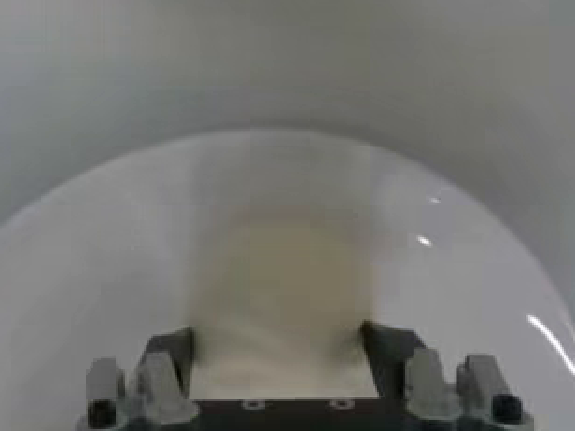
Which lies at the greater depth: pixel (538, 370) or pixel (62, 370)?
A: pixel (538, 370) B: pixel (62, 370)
A: pixel (538, 370)
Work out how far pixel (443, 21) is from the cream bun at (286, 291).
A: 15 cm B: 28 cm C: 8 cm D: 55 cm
A: 15 cm
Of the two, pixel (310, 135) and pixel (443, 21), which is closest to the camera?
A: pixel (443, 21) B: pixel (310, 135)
B: pixel (310, 135)
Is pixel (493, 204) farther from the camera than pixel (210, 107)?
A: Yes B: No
A: Yes
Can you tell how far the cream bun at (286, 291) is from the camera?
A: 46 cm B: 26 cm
B: 26 cm
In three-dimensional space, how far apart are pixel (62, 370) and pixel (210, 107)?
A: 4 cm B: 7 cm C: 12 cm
C: 12 cm
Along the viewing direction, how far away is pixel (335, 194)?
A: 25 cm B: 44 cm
A: 25 cm
